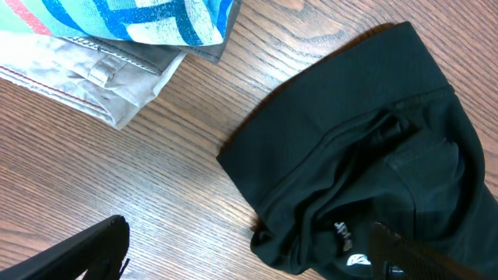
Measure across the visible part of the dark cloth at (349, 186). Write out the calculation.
True size ≈ 18.6 cm
Opposite edges: (261, 220), (477, 138)
Size in pixels = sqrt((477 - 261)^2 + (220 - 138)^2) = 231 px
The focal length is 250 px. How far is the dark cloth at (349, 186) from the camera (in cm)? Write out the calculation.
Distance from the camera = focal length * true size / size in pixels = 250 * 18.6 / 231 = 20.1 cm
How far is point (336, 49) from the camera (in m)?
0.206
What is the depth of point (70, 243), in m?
0.068
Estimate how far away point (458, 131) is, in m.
0.200
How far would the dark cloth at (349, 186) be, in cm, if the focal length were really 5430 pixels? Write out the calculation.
Distance from the camera = focal length * true size / size in pixels = 5430 * 18.6 / 231 = 437.2 cm
